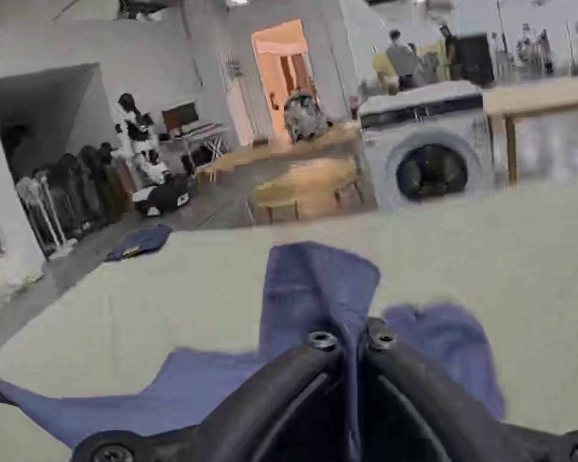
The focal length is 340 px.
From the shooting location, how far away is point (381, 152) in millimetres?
1503

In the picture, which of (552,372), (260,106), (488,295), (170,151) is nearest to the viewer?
(552,372)

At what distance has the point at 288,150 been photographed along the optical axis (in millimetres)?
1727

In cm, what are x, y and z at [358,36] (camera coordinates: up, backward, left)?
(405.6, -617.1, -136.4)

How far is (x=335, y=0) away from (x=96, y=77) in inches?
177.69

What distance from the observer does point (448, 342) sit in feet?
1.622

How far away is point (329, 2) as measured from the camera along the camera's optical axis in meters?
5.369

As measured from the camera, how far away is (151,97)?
17.971 ft

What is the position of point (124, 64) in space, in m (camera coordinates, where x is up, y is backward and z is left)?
(2.635, -4.912, 2.907)

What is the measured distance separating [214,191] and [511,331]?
14.391ft

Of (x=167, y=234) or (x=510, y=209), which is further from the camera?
(x=167, y=234)

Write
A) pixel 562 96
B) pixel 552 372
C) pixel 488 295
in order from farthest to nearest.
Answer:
1. pixel 562 96
2. pixel 488 295
3. pixel 552 372

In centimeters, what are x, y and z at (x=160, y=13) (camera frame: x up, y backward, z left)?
(420.7, -566.3, 280.2)

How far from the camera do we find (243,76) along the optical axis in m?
6.548

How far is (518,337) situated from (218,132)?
20.601ft

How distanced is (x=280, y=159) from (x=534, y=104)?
4.269 feet

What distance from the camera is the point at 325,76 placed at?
6.034m

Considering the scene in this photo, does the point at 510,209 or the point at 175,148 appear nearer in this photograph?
the point at 510,209

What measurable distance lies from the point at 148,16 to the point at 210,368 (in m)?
7.201

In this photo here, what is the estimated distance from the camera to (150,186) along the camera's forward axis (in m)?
4.100

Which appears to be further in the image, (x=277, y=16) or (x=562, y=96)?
(x=277, y=16)

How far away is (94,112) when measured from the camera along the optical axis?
491.1cm

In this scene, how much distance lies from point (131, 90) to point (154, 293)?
17.368 ft
